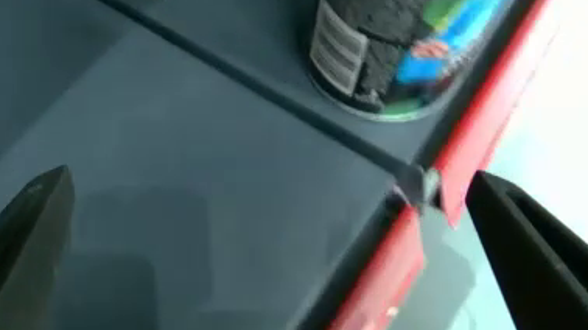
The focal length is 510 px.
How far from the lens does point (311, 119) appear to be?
0.723 ft

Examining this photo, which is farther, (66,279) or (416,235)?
(416,235)

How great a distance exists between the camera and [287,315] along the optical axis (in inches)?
7.04

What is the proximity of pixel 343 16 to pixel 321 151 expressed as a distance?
2.14 inches

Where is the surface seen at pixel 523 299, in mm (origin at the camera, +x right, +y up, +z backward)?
(46, -27, -107)

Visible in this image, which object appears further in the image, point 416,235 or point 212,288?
point 416,235

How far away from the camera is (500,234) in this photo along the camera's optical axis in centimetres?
11.7

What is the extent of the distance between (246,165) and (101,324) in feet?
0.27

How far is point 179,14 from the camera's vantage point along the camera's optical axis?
0.24m

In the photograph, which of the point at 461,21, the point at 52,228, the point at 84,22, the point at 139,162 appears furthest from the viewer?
the point at 84,22

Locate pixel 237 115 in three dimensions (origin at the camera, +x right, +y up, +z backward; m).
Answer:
(-0.024, 0.020, -0.215)

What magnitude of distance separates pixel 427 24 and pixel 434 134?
0.06 meters

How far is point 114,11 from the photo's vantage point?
0.23 meters

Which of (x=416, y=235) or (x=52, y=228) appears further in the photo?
(x=416, y=235)

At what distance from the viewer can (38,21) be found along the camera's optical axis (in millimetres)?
229

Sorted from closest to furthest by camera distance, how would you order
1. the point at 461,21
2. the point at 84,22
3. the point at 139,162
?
the point at 461,21 < the point at 139,162 < the point at 84,22

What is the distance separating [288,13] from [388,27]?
0.08m

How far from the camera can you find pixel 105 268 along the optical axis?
0.18 metres

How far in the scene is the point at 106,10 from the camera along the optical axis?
0.23 meters

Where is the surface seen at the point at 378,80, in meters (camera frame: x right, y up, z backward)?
(0.031, 0.031, -0.198)

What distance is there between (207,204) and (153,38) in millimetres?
86

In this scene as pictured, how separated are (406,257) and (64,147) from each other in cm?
14.8

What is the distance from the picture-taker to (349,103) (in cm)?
21.6
